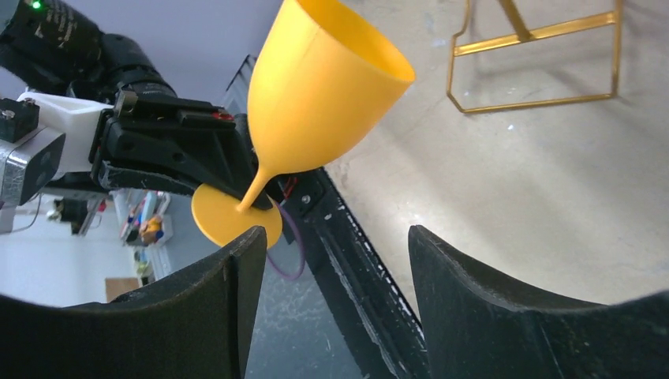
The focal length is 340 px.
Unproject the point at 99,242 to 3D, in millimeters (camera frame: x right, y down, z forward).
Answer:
(-1888, 372, 2644)

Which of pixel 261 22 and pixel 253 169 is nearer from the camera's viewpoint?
pixel 253 169

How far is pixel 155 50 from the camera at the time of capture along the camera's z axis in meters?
0.638

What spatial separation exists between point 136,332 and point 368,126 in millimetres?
157

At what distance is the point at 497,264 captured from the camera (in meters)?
0.378

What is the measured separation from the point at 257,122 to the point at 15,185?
151mm

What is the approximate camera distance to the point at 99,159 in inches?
9.50

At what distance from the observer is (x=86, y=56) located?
27.5 centimetres

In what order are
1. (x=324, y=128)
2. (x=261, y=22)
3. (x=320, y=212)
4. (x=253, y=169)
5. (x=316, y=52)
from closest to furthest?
1. (x=316, y=52)
2. (x=324, y=128)
3. (x=253, y=169)
4. (x=320, y=212)
5. (x=261, y=22)

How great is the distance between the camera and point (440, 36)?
45.4cm

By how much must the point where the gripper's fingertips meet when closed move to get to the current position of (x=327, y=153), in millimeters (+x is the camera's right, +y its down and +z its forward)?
(-6, -39, 49)

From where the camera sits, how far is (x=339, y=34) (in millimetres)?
208

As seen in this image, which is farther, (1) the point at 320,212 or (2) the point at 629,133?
(1) the point at 320,212

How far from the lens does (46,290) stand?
219.1 centimetres

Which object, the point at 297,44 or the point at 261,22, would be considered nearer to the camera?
the point at 297,44

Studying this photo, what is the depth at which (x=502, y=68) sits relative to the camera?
397 mm

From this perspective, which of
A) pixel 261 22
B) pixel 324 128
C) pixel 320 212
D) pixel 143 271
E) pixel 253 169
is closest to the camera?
pixel 324 128

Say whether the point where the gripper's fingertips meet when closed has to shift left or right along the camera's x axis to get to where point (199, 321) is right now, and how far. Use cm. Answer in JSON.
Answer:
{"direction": "left", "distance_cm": 3.1}

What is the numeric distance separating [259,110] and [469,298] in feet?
0.492

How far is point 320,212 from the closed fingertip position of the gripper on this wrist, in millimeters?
400

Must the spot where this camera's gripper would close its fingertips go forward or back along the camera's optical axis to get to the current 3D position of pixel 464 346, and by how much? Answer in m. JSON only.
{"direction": "back", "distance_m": 0.066}

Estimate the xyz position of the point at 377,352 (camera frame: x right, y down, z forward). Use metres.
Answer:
(0.048, 0.208, 0.451)

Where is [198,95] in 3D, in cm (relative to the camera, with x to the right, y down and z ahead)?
(-31.6, -21.9, 75.5)

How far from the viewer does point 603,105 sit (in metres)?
0.332

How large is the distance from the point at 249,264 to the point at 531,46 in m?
0.405

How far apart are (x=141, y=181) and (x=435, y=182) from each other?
1.063ft

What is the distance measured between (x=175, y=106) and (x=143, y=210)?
0.775m
